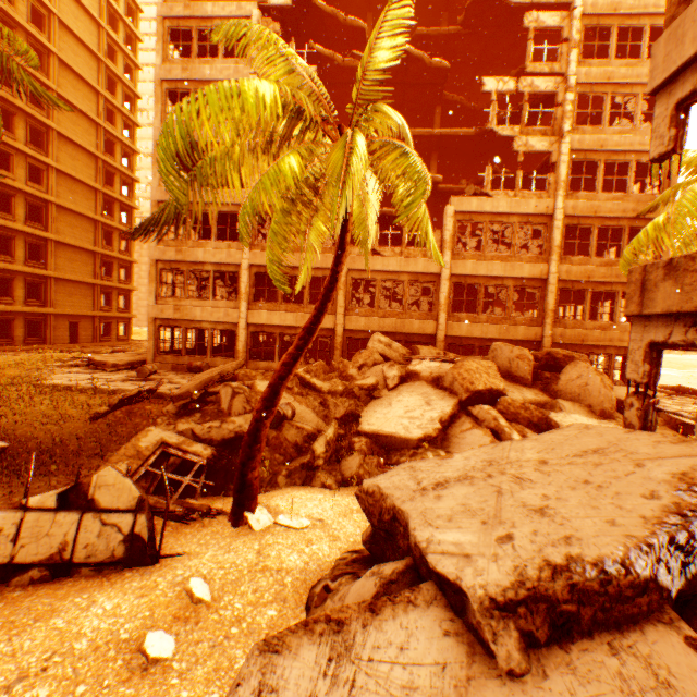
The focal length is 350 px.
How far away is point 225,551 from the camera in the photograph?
4.69 metres

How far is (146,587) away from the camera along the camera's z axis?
375cm

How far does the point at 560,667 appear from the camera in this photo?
1973 mm

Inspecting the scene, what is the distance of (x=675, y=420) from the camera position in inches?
443

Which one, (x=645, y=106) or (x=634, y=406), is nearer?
(x=634, y=406)

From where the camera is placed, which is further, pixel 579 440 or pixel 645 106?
pixel 645 106

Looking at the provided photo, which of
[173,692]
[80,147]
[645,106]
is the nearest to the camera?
[173,692]

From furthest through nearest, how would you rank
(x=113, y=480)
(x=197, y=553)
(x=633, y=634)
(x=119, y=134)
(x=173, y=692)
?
(x=119, y=134)
(x=197, y=553)
(x=113, y=480)
(x=173, y=692)
(x=633, y=634)

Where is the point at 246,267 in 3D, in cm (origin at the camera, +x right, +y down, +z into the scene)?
(-517, -412, 1770)

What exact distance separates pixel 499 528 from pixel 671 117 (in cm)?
552

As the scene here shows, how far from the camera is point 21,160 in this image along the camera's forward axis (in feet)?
87.7

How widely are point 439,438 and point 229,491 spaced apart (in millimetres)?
5518

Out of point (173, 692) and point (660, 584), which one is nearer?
point (660, 584)

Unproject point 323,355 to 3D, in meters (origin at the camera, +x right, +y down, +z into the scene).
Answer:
(-1.79, 0.52, 25.45)

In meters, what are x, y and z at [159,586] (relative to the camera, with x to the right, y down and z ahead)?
(-2.05, 2.58, 3.78)

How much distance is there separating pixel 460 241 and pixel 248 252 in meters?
13.6

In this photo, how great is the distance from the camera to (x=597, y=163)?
16406mm

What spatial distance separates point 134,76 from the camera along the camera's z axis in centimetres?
3775

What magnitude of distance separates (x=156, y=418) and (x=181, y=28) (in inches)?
773

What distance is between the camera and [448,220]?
16.8 m

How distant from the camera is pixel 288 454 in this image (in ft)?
28.5

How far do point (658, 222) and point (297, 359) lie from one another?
15196 millimetres

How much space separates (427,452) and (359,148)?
6855 mm
